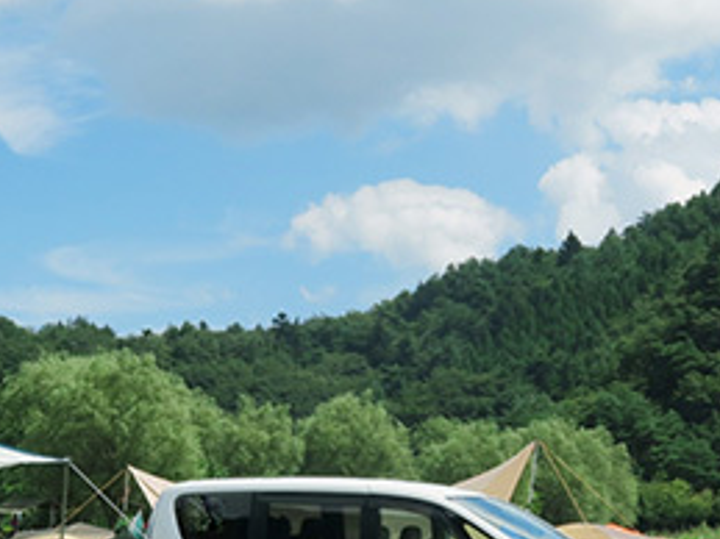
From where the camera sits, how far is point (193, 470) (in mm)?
71051

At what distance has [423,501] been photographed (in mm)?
15555

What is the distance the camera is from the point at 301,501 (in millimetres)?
15911

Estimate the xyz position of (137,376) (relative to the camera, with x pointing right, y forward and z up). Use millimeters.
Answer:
(-10099, 73029, -4858)

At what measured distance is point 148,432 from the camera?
7055 centimetres

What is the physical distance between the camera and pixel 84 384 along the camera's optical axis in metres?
72.1

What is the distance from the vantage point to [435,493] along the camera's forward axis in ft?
51.5

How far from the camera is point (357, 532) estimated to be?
15.6m

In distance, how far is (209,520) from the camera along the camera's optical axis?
16245mm

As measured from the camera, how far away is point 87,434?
70.8 metres
